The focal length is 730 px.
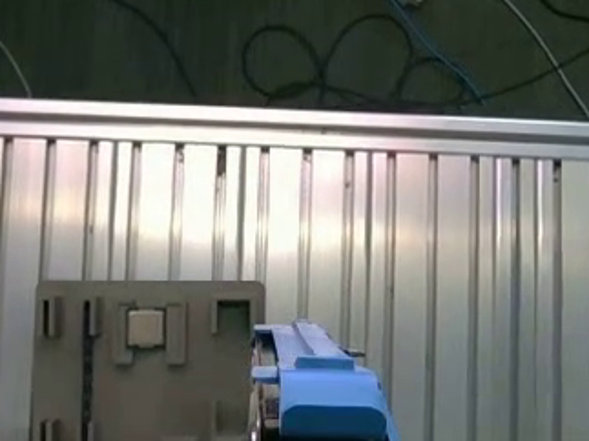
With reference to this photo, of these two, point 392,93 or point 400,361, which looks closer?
point 400,361

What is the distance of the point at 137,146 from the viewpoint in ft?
2.224

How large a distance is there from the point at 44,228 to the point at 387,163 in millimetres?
326

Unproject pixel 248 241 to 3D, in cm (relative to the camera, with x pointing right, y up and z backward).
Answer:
(-4.2, -2.0, -67.2)

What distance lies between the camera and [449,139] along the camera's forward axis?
69.8 cm

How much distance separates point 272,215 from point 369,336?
0.143 metres

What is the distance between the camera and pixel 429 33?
5.238ft

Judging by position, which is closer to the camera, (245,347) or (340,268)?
(245,347)

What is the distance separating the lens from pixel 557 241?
2.275ft

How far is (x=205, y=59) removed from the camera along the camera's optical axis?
155.7cm

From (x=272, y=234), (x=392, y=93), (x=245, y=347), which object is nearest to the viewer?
(x=245, y=347)

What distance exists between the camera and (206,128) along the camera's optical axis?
683 mm

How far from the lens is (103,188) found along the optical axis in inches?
26.36

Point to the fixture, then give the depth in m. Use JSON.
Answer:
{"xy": [146, 398], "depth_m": 0.636}

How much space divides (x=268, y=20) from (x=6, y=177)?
1012mm

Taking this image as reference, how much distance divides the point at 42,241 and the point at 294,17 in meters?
1.053

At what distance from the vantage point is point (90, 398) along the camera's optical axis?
63.1 cm

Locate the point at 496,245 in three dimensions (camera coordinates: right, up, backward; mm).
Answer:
(190, -24, -689)
